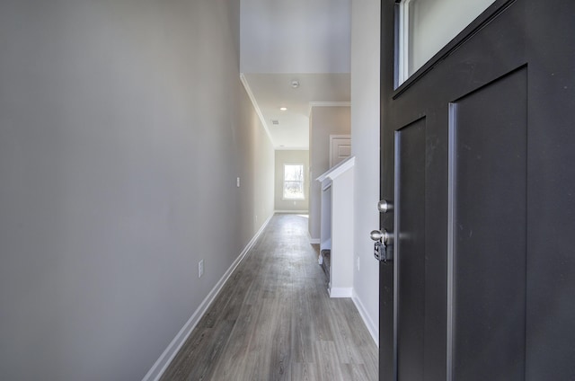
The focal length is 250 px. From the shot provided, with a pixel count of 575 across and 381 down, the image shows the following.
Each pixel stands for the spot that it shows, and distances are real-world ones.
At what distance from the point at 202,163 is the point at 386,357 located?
5.84 ft

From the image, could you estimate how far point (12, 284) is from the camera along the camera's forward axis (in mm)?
686

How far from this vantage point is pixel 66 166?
83 centimetres

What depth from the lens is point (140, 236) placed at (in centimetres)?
123

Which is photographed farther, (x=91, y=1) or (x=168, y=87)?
(x=168, y=87)

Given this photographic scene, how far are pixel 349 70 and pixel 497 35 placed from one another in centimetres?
317

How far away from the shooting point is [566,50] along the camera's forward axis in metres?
0.34

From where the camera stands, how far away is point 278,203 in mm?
9828

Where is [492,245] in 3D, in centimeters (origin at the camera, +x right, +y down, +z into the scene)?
(39, 11, 48)

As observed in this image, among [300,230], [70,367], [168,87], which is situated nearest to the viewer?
[70,367]

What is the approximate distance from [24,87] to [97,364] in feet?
3.24

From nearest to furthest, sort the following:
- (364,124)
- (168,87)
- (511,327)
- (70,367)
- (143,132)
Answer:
(511,327)
(70,367)
(143,132)
(168,87)
(364,124)

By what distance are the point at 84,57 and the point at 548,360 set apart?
4.71 ft

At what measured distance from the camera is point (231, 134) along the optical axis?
298cm

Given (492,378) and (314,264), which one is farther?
(314,264)

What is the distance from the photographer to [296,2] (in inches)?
128

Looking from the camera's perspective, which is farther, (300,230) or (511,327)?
(300,230)

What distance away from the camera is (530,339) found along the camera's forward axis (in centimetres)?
40

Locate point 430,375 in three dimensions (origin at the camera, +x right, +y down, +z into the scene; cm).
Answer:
(36, 47, 63)

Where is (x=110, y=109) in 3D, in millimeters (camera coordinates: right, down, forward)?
(-727, -335, 1028)

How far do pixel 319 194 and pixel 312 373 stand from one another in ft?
10.9

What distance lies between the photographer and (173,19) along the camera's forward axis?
156 centimetres

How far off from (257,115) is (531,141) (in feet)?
16.0
